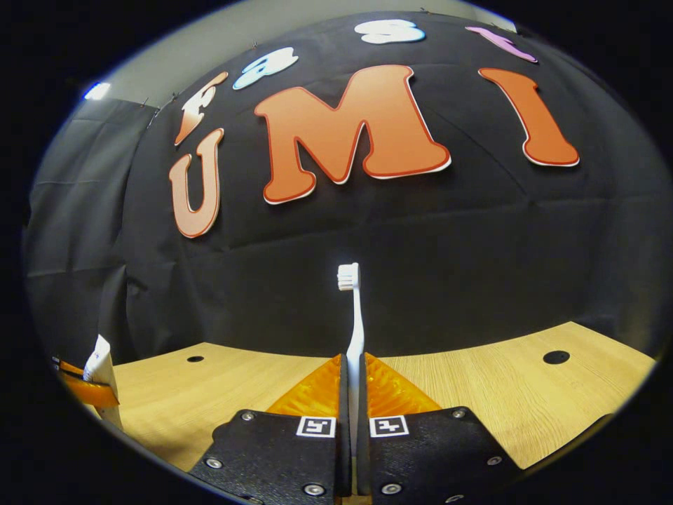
By how much does the camera's distance to the point at (208,333) exceed its distance to the point at (424,400)? A rough figure will do. Reply in plain English.
Estimated 50 cm.

From the camera, how far is the point at (259,402)? A rough figure will do. Reply in plain English.
The point at (259,402) sits about 28 cm away.

Does the point at (256,374) lie beyond 20 cm of the camera?
Yes

At what distance from the camera does the point at (238,294) appear? A rough figure will do. Reply in plain English.
It's roughly 49 cm from the lens.

I want the one farther from the camera, the point at (381,96) or the point at (238,362). Reply in plain English.
The more distant is the point at (238,362).

Q: distance between the point at (381,96) and the point at (259,402)? A rough figure will do. Reply in plain English.
Looks like 64 cm.

